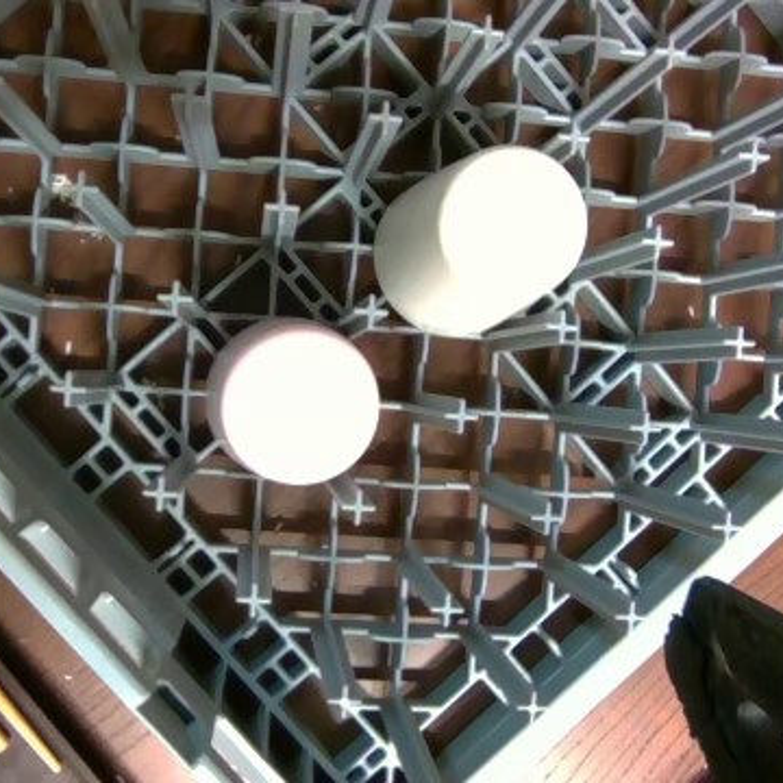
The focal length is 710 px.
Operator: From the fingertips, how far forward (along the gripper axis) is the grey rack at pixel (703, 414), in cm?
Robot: 25 cm.
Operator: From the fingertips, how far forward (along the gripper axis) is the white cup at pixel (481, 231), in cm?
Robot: 19 cm.
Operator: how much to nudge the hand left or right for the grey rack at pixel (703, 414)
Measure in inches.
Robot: Right 8 in.
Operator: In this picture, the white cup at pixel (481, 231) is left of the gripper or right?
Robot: Right.
